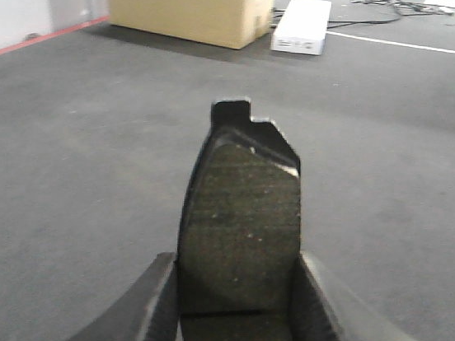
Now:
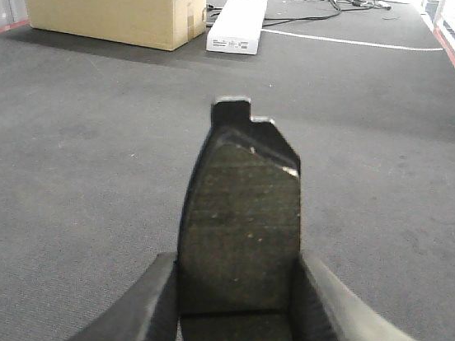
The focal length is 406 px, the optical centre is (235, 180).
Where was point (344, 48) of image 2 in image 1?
[407, 51]
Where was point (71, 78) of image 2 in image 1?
[149, 71]
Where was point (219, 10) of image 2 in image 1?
[282, 12]
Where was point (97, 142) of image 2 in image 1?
[179, 128]
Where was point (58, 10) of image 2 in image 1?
[136, 9]
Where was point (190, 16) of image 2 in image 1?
[258, 17]
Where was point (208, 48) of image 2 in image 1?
[273, 47]
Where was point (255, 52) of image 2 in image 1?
[319, 52]
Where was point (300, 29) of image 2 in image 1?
[362, 32]
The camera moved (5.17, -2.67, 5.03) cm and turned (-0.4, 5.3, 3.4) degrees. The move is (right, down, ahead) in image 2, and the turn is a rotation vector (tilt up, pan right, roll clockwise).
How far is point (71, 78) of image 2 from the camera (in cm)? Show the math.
Same point in image 1: (149, 71)
Lens distortion: small
Without the rotation = (149, 71) rotated by (0.4, -5.3, -3.4) degrees = (102, 72)
Parallax in x = 102 - 71 = 31 px
Pixels from centre = 102 - 235 = -133 px
Depth = (focal length · move right - pixels from centre · move ahead) / parallax = (406 · 5.17 - (-133) · 5.03) / 31 = (2099.02 - (-668.99)) / 31 = 2768.01 / 31 = 89.3 cm
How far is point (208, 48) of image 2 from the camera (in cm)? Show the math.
Same point in image 1: (273, 47)
Lens distortion: small
Without the rotation = (273, 47) rotated by (0.4, -5.3, -3.4) degrees = (227, 43)
Parallax in x = 227 - 208 = 19 px
Pixels from centre = 227 - 235 = -8 px
Depth = (focal length · move right - pixels from centre · move ahead) / parallax = (406 · 5.17 - (-8) · 5.03) / 19 = (2099.02 - (-40.24)) / 19 = 2139.26 / 19 = 112.6 cm
